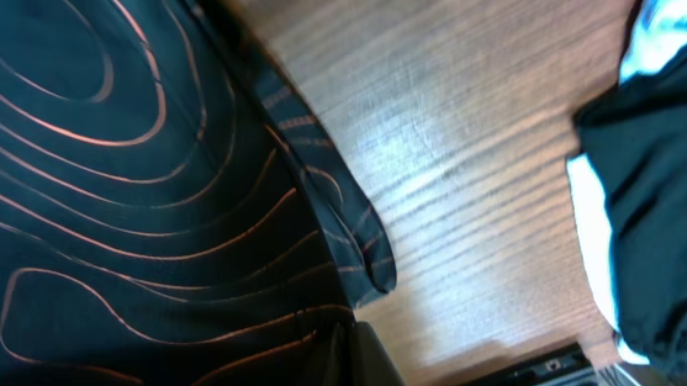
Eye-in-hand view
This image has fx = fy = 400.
[request] How long would a straight line from the spot at (407, 51) to the spot at (468, 284) be? In inches, please. Just the number.
[reply] 5.7
[request] How long would a straight line from the spot at (460, 215) to the spot at (139, 355) be? In inches, please. Just the number.
[reply] 7.7
[request] How long would a straight line from the spot at (110, 311) to the spot at (299, 154) be? In inches, please. Just the number.
[reply] 5.4
[request] i need the depth for the spot at (468, 284)
In inches, please. Just the number.
[reply] 9.2
[request] Is the spot at (299, 154) less than 3 inches away from where the picture was taken? (Y/N)
[reply] N
